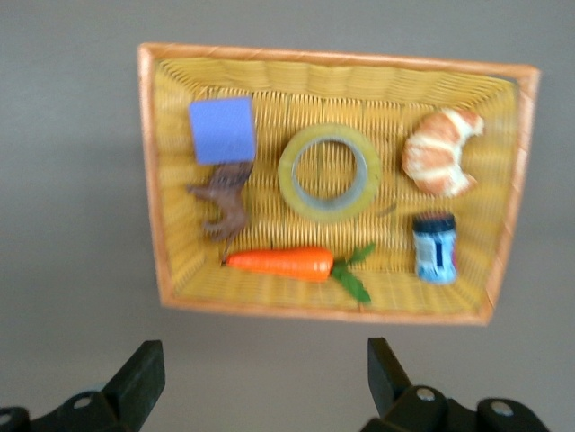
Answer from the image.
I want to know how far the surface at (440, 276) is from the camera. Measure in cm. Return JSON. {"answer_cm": 41}
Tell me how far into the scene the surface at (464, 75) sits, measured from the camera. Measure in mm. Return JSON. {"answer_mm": 339}
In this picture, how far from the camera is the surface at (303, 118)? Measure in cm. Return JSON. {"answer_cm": 41}
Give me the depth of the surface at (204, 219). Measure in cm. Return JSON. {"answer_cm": 44}
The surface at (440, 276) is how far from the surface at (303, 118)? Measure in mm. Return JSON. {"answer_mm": 247}
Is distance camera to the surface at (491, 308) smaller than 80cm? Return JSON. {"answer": true}
